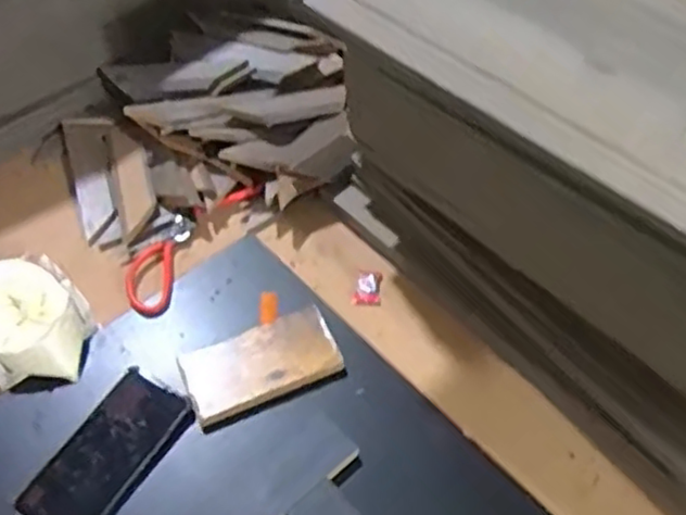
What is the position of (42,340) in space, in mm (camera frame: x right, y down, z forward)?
(-286, 79, 706)

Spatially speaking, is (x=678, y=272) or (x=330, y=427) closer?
(x=678, y=272)

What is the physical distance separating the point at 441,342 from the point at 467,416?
0.085 m

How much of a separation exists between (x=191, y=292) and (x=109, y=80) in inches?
12.19

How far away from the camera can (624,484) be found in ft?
2.192

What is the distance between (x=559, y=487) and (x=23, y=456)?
494mm

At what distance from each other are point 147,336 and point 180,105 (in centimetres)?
28.0

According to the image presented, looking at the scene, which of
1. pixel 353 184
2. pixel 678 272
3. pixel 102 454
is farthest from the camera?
pixel 353 184

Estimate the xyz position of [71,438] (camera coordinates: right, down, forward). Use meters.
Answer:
(-0.252, 0.168, 0.685)

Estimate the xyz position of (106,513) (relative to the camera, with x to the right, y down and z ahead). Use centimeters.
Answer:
(-20.7, 22.4, 64.7)

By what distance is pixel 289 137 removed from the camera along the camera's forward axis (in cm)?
84.3

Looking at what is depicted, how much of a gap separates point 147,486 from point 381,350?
0.260 m

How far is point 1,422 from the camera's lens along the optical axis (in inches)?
27.36

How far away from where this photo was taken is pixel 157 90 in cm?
87.8

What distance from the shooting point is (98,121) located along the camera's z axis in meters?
0.921

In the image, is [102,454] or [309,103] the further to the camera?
[309,103]

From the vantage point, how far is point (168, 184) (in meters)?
0.847

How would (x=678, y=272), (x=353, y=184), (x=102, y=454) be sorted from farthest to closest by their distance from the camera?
(x=353, y=184) > (x=102, y=454) > (x=678, y=272)

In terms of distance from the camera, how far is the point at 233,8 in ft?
3.312

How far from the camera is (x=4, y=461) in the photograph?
0.670 metres

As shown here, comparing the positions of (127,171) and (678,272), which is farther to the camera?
(127,171)

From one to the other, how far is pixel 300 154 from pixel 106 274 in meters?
0.249

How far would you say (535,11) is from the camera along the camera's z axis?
569 millimetres
